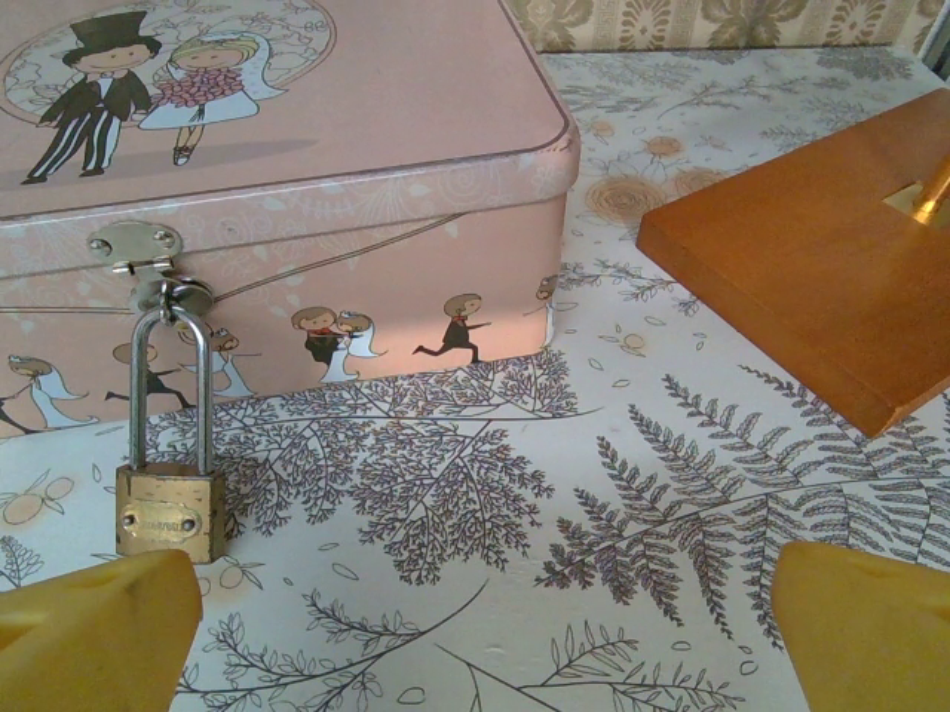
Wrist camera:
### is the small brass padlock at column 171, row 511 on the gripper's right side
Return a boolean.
false

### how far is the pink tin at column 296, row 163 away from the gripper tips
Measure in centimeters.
Something like 11.7 cm.

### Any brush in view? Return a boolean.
false

